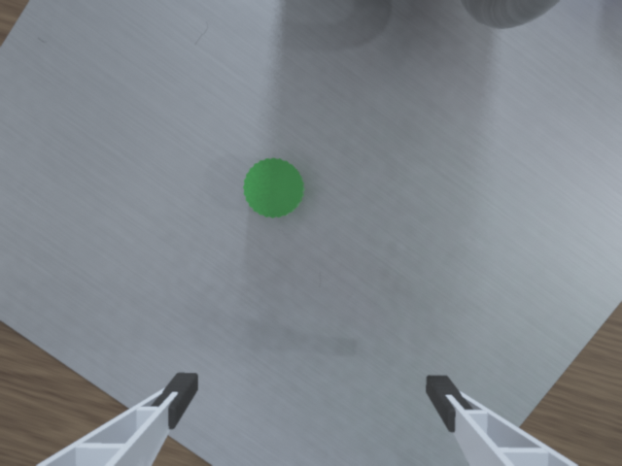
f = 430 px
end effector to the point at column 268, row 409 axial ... 3 centimeters.
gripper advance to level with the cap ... 1 centimeter.
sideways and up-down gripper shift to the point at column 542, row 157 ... 9 centimeters to the right; 8 centimeters up.
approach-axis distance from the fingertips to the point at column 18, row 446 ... 3 centimeters.
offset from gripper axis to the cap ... 1 centimeter to the left; 7 centimeters up.
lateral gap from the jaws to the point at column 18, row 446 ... 13 centimeters to the left.
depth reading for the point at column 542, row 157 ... 17 centimeters.
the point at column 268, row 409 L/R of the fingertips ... Left.
